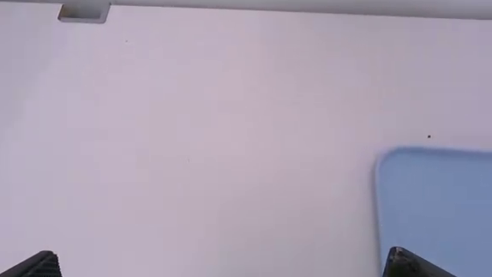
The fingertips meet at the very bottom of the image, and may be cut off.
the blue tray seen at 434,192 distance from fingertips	306 millimeters
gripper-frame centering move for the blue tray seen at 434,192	right by 206 millimeters; down by 108 millimeters
